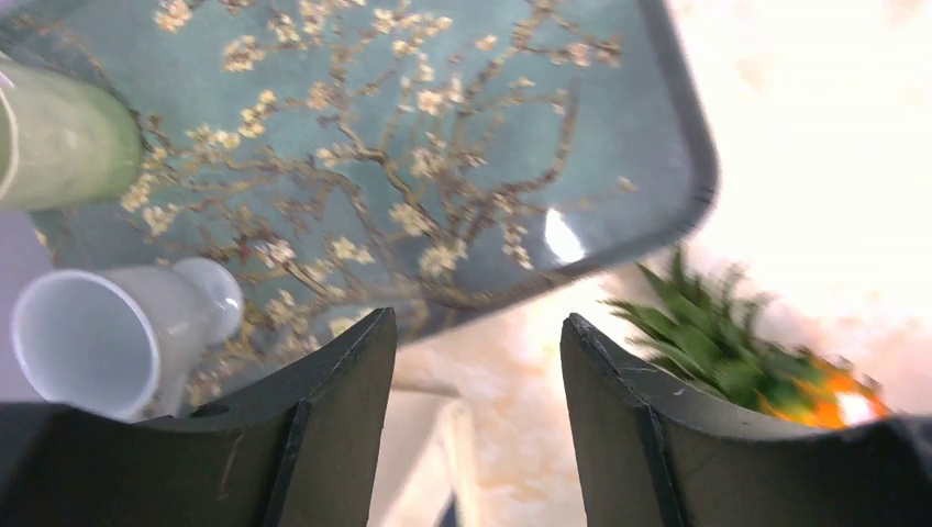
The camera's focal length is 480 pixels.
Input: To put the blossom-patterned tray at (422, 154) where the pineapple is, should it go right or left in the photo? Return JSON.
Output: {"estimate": "right"}
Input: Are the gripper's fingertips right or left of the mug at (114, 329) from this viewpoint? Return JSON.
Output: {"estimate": "right"}
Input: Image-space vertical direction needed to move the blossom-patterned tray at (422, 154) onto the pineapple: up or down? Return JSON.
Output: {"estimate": "down"}
